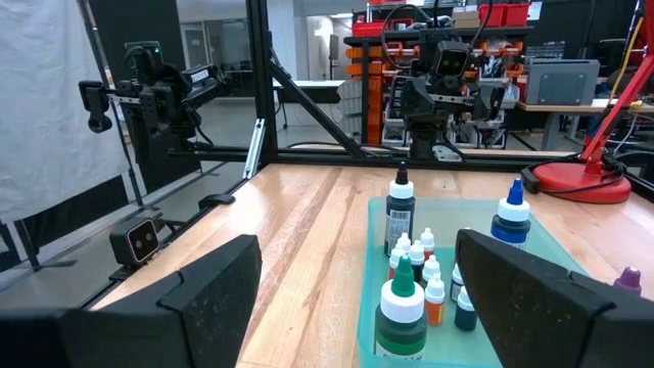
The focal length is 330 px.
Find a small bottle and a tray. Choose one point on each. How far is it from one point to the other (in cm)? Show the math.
Small bottle: pixel (434, 291), depth ≈ 29.6 cm
Tray: pixel (457, 348), depth ≈ 28.3 cm
Gap across the image ≈ 4.7 cm
Depth gap = 29.6 - 28.3 = 1.3 cm
Distance = sqrt(gap across the image^2 + depth gap^2) = sqrt(4.7^2 + 1.3^2) = 4.9 cm
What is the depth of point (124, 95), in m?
0.651
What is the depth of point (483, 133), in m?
2.146
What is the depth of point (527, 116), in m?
2.198
